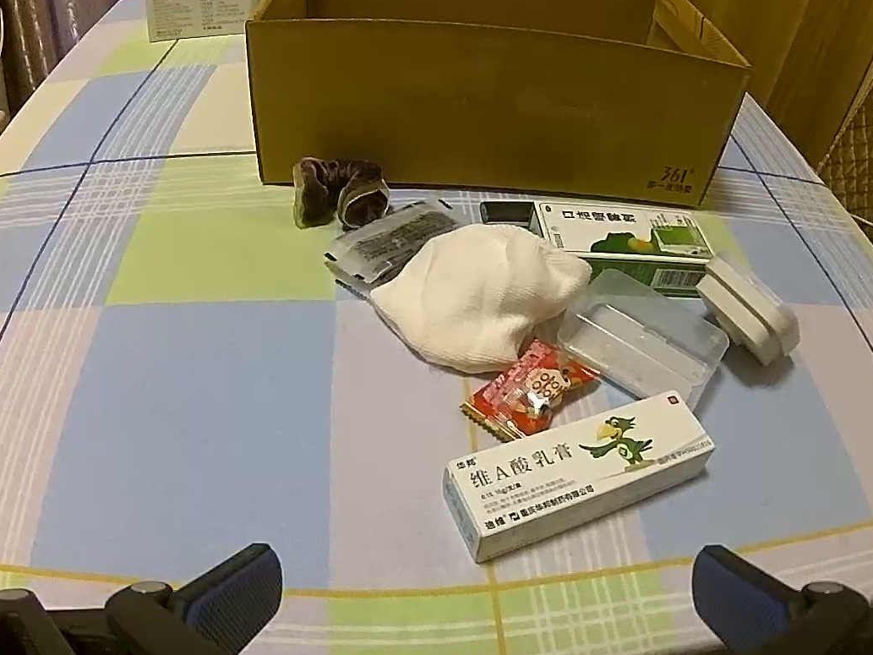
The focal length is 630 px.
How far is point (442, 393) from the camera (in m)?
0.327
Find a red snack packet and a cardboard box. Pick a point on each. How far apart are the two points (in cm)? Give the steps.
Red snack packet: at (521, 400), depth ≈ 31.4 cm
Cardboard box: at (479, 68), depth ≈ 35.9 cm
Gap across the image ≈ 20.9 cm
Depth gap = 35.9 - 31.4 = 4.5 cm
Straight-line distance = sqrt(gap across the image^2 + depth gap^2) = sqrt(20.9^2 + 4.5^2) = 21.4 cm
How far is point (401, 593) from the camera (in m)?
0.257
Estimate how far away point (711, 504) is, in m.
0.306
